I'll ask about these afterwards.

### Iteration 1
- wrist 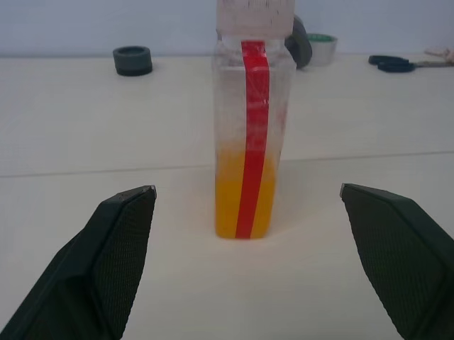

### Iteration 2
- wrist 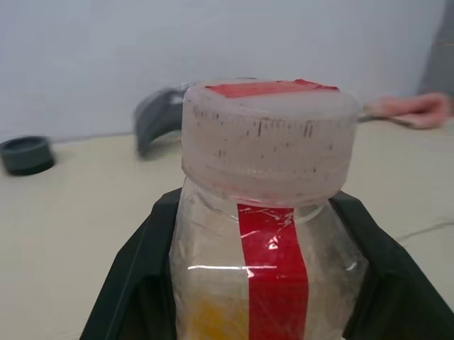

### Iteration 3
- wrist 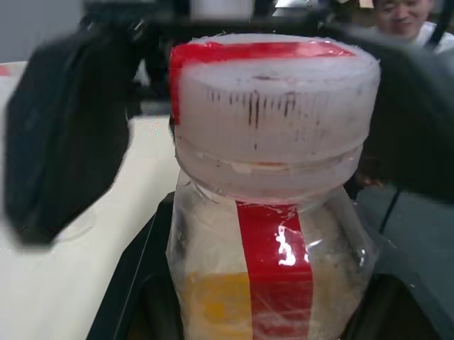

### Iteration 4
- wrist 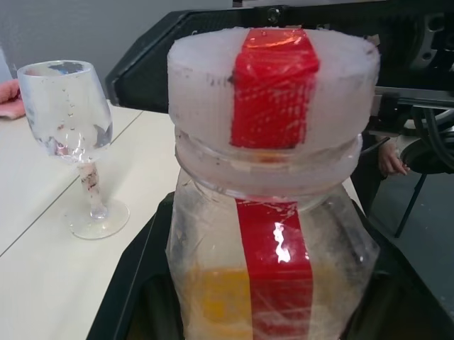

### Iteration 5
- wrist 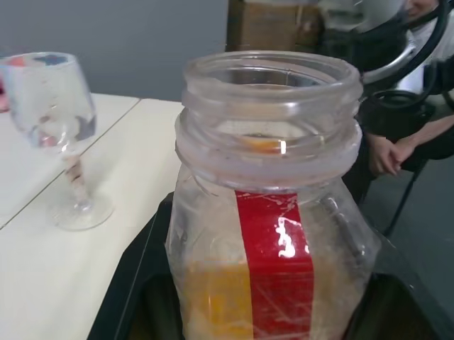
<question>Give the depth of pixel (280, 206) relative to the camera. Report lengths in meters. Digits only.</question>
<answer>0.062</answer>
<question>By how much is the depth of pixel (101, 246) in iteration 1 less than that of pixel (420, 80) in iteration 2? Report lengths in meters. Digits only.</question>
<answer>0.734</answer>
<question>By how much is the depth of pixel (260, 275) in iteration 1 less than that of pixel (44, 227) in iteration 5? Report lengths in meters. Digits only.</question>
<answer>0.106</answer>
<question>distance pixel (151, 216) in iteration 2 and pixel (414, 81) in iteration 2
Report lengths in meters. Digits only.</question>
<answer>0.946</answer>
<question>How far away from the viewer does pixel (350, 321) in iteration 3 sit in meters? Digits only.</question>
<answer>0.062</answer>
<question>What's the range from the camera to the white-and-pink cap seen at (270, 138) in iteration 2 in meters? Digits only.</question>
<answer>0.056</answer>
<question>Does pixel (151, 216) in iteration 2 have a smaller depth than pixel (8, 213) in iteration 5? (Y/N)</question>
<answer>Y</answer>
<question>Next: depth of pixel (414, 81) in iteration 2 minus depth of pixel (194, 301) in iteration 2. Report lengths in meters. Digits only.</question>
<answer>0.731</answer>
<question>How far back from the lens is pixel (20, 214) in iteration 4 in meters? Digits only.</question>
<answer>0.329</answer>
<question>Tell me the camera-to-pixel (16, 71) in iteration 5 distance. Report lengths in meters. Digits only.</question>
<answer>0.214</answer>
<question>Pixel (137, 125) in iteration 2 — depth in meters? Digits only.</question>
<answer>0.410</answer>
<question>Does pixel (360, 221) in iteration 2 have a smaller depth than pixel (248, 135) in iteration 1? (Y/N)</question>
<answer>Y</answer>
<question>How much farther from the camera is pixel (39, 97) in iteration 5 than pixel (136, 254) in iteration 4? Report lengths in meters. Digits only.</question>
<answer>0.161</answer>
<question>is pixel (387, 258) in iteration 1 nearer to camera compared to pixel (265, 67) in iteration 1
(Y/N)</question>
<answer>Y</answer>
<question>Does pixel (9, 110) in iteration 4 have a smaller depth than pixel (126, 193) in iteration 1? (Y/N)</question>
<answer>N</answer>
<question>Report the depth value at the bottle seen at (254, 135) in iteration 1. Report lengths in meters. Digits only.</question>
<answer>0.165</answer>
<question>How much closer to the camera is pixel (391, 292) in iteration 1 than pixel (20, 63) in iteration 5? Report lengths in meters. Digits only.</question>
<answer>0.149</answer>
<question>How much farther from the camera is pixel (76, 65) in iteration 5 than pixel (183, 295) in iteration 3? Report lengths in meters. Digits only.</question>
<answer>0.175</answer>
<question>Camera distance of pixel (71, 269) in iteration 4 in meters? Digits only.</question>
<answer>0.273</answer>
